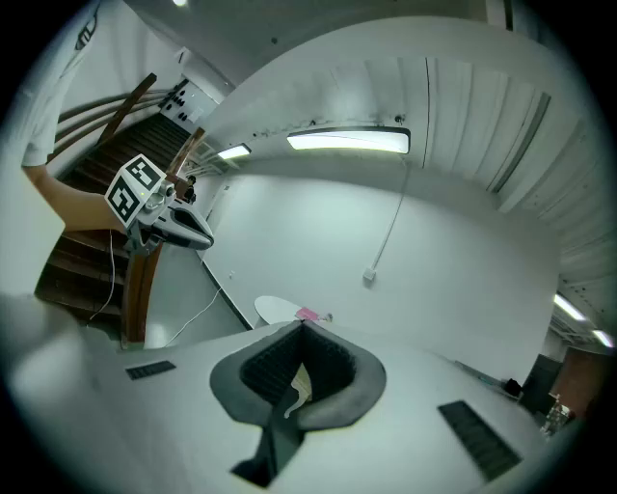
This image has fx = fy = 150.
The spot at pixel (x=258, y=123) lies at roughly 1.60 meters from the camera.
Of the spot at pixel (x=190, y=287) and the spot at pixel (x=233, y=139), the more distant from the viewpoint is the spot at pixel (x=233, y=139).
When the spot at pixel (x=211, y=170) and the spot at pixel (x=198, y=142) are compared by camera distance, the farther is the spot at pixel (x=211, y=170).
The image puts the spot at pixel (x=272, y=190) at a depth of 2.11 meters.
Along the camera's viewing axis, the spot at pixel (x=346, y=232) is 1.39 meters out.
In the real scene, the spot at pixel (x=346, y=232) and the spot at pixel (x=211, y=170) are separated by 4.44 meters, point to point.
As the crow flies, the spot at pixel (x=198, y=142) to the spot at pixel (x=190, y=287) is 2.36 meters.
The direct distance between the spot at pixel (x=258, y=123) and the spot at pixel (x=233, y=139) works out to 0.90 meters.
